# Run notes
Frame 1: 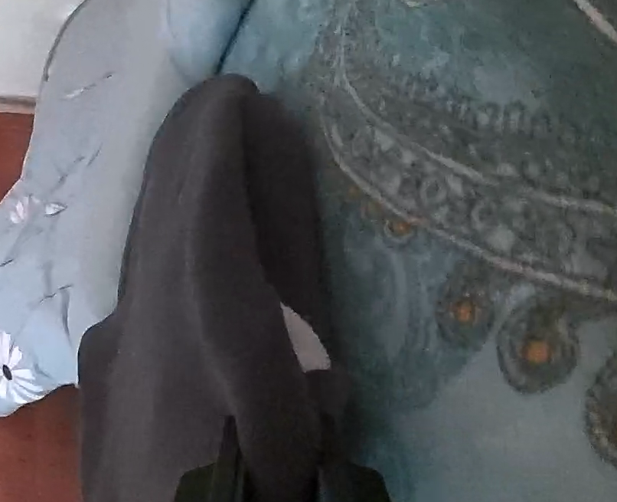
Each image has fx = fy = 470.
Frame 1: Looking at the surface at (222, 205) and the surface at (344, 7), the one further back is the surface at (344, 7).
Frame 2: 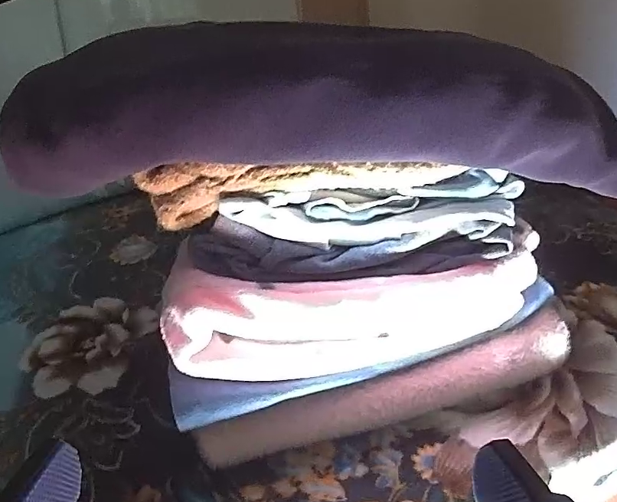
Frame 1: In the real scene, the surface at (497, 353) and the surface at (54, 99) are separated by 116.5 centimeters, point to point.
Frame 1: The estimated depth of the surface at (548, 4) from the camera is 11.1 centimeters.
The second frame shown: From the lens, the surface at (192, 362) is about 30.4 centimeters away.
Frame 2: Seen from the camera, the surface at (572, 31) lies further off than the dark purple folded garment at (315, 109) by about 124.7 centimeters.
